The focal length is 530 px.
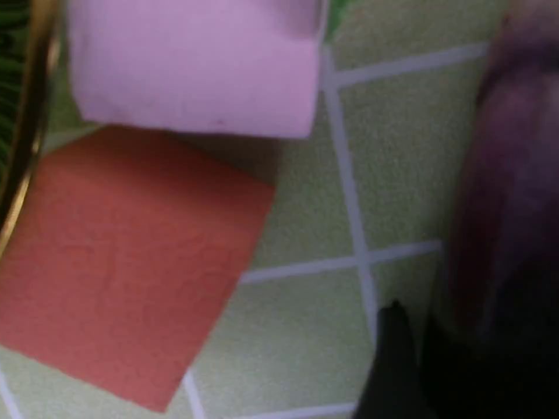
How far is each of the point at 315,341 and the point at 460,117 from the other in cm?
6.4

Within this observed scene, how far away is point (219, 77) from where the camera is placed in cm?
8.0

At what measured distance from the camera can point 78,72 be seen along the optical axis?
8.3cm

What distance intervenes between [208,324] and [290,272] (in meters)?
0.037

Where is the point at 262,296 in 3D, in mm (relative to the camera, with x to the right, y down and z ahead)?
(-4, 21, 130)

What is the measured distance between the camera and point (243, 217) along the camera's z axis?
0.306 feet

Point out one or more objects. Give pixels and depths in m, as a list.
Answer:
- eggplant (555, 233): 0.091 m

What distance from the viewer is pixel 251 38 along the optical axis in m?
0.078

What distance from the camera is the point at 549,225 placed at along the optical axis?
0.091m

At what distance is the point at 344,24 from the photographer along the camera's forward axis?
109 mm

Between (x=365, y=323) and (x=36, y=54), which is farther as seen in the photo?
(x=365, y=323)

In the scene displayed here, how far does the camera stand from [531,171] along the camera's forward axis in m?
0.092

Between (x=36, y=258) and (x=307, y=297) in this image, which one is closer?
(x=36, y=258)

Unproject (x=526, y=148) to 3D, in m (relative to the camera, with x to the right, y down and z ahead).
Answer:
(0.044, -0.011, 0.093)

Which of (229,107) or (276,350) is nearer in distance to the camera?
(229,107)

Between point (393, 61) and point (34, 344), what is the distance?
0.089 meters

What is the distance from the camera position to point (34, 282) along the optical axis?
0.094 meters
